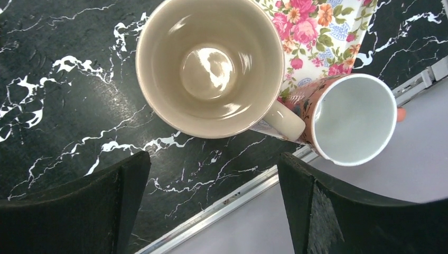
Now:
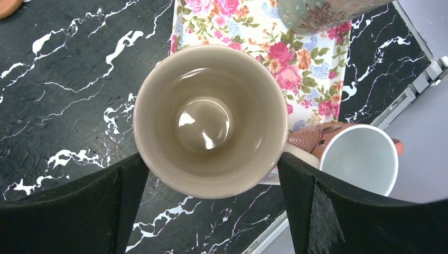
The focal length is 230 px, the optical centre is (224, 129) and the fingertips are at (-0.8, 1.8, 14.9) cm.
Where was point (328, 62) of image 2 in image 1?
[350, 24]
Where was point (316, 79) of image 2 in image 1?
[333, 39]
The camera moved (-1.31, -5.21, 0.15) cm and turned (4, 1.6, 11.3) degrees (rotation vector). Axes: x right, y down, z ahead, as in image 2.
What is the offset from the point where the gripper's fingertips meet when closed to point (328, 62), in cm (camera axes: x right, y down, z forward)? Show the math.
In image 1: (350, 24)
Lens distortion: small
With the camera's turn undone = (350, 24) rotated by (-4, -1.6, -11.3) degrees = (318, 23)
Parallax in y = 23 - 62 = -39 px
Pixels from centre = 23 - 129 = -106 px
Depth = (focal length * move down - pixels from centre * move ahead) / parallax = (230 * (-5.21) - (-106) * 0.15) / (-39) = (-1198.3 - (-15.9)) / (-39) = -1182.4 / (-39) = 30.3 cm
Right of the camera ~ 13.9 cm
Down from the camera ~ -8.9 cm
Offset = (right, down, depth) - fingertips = (13.9, -8.9, 30.3) - (-0.8, 1.8, 14.9) = (14.7, -10.7, 15.4) cm
Between the fingers? no
